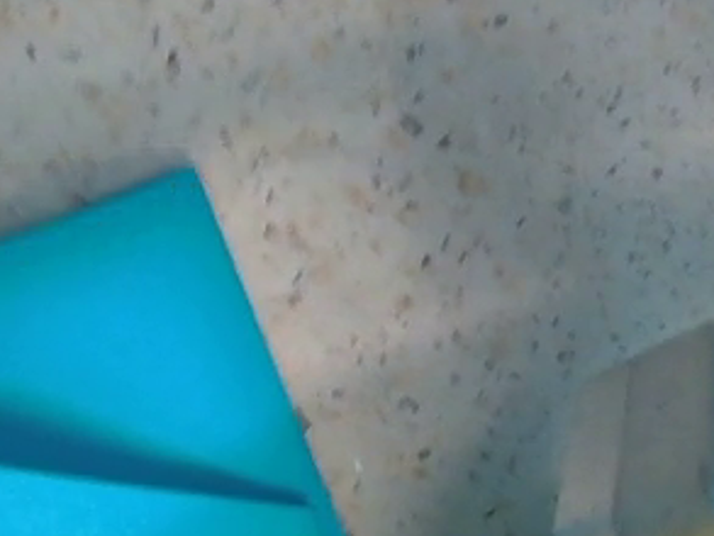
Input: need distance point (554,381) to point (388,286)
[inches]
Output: 1.8 inches
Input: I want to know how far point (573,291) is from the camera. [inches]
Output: 7.7 inches
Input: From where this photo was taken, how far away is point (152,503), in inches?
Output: 6.1 inches
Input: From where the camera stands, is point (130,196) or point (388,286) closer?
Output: point (130,196)
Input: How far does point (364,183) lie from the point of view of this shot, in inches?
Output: 6.7 inches
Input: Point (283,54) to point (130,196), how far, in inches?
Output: 1.4 inches
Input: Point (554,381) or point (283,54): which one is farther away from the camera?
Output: point (554,381)
